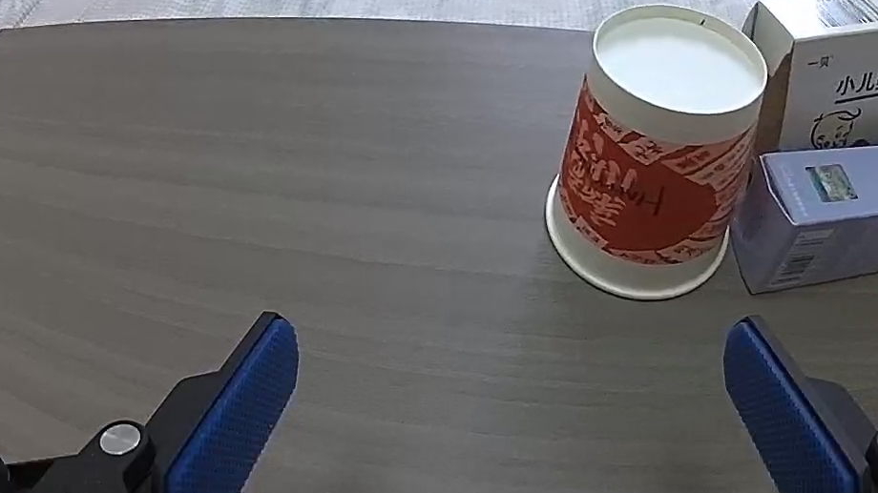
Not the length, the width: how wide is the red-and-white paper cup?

Roughly 57 millimeters

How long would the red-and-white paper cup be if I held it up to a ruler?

Roughly 99 millimeters

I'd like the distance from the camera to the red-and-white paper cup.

Roughly 168 millimeters

